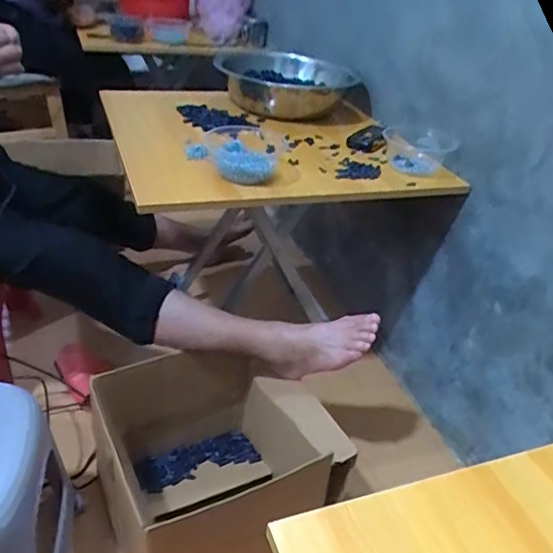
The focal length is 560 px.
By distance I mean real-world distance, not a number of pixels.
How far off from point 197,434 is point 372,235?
0.815 metres

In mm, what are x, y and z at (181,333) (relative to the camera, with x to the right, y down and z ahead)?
(-158, 95, 932)

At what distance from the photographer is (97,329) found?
1268 mm

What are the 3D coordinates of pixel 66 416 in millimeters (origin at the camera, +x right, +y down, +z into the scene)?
(-417, 279, 1107)

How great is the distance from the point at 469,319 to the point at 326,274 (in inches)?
27.35

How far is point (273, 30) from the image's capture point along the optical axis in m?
1.932

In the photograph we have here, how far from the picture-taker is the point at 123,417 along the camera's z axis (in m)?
0.963

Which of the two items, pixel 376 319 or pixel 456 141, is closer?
pixel 376 319

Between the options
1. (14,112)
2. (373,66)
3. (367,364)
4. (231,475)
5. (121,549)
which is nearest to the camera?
(121,549)

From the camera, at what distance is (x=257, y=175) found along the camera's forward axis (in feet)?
3.119

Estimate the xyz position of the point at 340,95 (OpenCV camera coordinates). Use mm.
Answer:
(145, -409, 1256)

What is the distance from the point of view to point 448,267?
3.715 feet

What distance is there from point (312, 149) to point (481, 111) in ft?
1.051

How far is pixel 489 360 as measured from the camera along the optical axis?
1.039 metres

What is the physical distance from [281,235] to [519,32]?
58.6 centimetres

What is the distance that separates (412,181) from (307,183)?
21.4cm

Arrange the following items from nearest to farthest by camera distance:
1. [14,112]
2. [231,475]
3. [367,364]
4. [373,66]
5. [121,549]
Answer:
1. [121,549]
2. [231,475]
3. [367,364]
4. [373,66]
5. [14,112]

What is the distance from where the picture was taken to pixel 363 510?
1.379 feet

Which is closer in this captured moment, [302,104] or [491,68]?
[491,68]

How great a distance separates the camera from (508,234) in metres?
0.970

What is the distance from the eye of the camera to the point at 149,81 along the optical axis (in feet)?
8.325

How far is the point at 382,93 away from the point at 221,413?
87.2 centimetres

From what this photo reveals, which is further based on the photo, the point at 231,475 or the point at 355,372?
the point at 355,372
